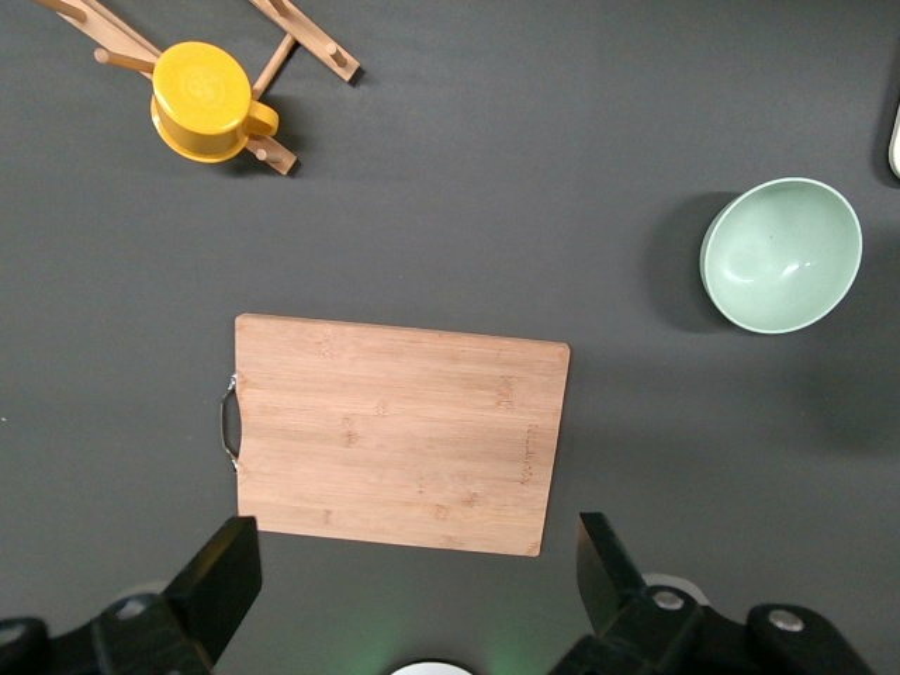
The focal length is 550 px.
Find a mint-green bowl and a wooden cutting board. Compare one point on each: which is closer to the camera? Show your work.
Mint-green bowl: pixel (782, 249), depth: about 51.1 cm
Wooden cutting board: pixel (411, 436), depth: about 56.6 cm
Comparison: 51.1 < 56.6
Closer to the camera: mint-green bowl
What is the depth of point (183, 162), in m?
0.514
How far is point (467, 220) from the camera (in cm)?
52.2
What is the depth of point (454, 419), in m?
0.559
